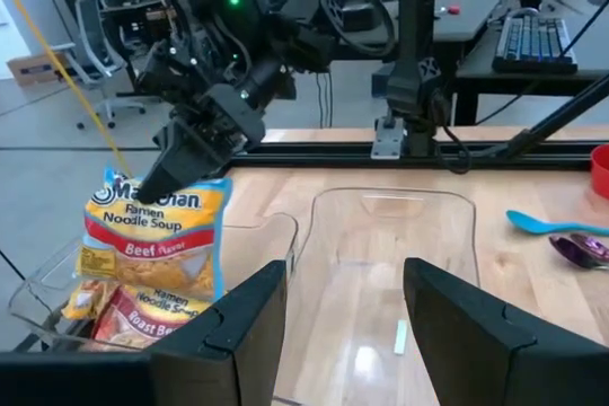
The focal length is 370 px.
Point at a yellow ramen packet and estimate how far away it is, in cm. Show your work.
Position in the image: (151, 244)
Edges: (86, 229), (220, 240)
Size in the image = √((220 − 86)² + (240 − 229)²) = 134 px
Physical size ≈ 12.3 cm
Distance from the camera = focal length × physical size ÷ size in the image = 370 × 12.3 ÷ 134 = 34.0 cm
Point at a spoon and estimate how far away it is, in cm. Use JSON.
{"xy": [524, 221], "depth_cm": 48.3}
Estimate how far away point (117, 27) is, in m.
3.873
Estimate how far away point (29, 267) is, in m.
1.992
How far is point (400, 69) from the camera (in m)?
0.569
